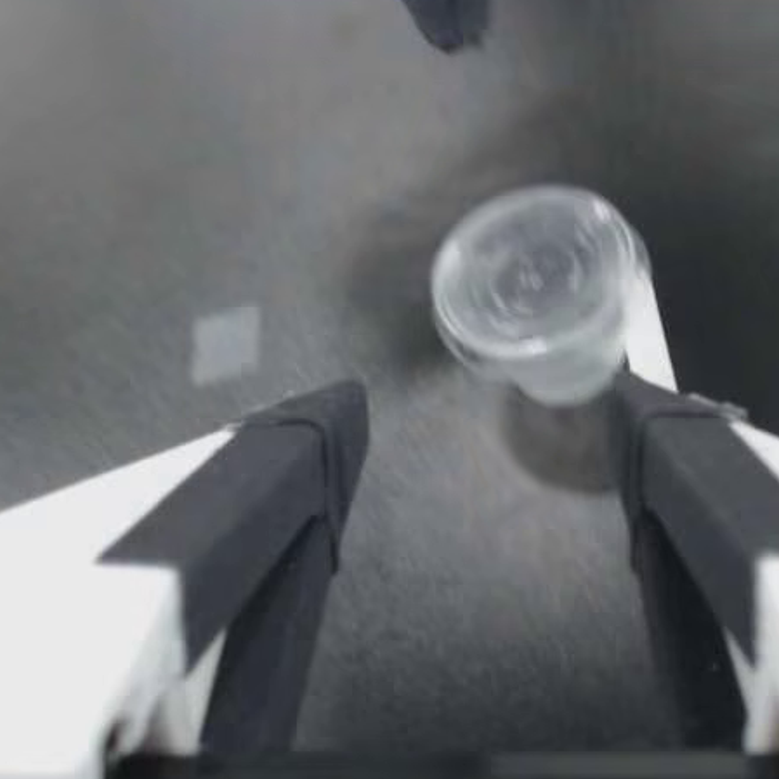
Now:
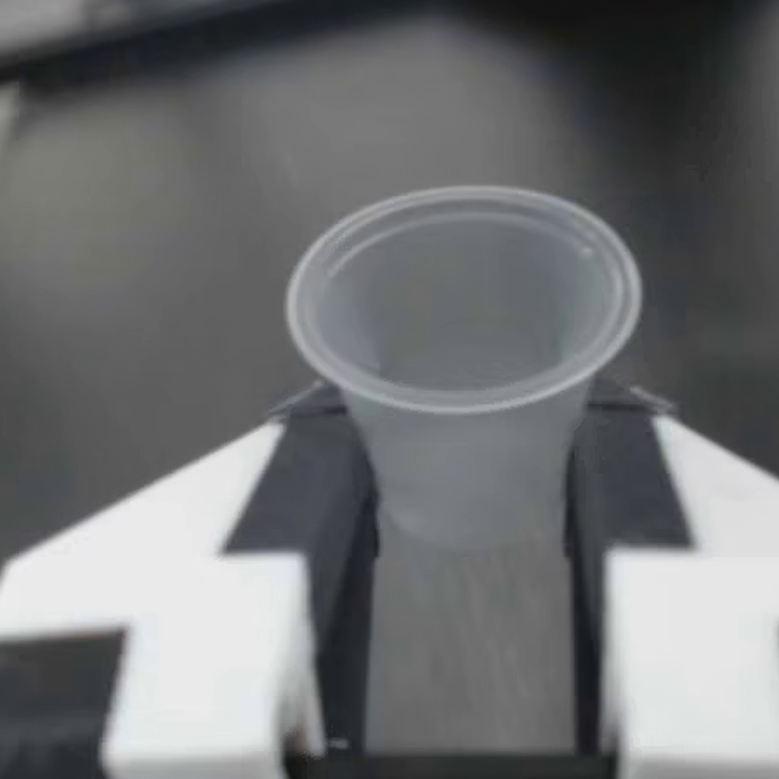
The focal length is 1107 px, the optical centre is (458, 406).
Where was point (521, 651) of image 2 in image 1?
[423, 456]
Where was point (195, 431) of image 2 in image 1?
[62, 263]
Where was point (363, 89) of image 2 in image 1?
out of view
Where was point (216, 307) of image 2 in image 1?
[64, 119]
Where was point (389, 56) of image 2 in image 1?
out of view
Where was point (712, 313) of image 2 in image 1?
[593, 56]
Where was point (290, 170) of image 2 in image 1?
out of view
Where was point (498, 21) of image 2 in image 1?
out of view
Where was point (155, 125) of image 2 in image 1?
out of view
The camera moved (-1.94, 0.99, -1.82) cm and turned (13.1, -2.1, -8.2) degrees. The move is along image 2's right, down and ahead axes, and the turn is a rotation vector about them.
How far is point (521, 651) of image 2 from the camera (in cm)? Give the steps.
In image 1: (423, 456)
Lens distortion: small
Without the rotation = (423, 456) rotated by (-13.1, 2.1, 8.2) degrees = (437, 713)
Shift in x = 437 - 521 = -84 px
Pixels from centre = 437 - 458 = -21 px
Depth = (focal length * move right - pixels from centre * move ahead) / shift = (1107 * (-1.94) - (-21) * (-1.82)) / (-84) = (-2147.58 - 38.22) / (-84) = -2185.8 / (-84) = 26.0 cm
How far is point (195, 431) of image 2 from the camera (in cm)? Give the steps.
In image 1: (62, 263)
Lens distortion: small
Without the rotation = (62, 263) rotated by (-13.1, 2.1, 8.2) degrees = (116, 465)
Shift in x = 116 - 195 = -79 px
Pixels from centre = 116 - 458 = -342 px
Depth = (focal length * move right - pixels from centre * move ahead) / shift = (1107 * (-1.94) - (-342) * (-1.82)) / (-79) = (-2147.58 - 622.44) / (-79) = -2770.02 / (-79) = 35.1 cm
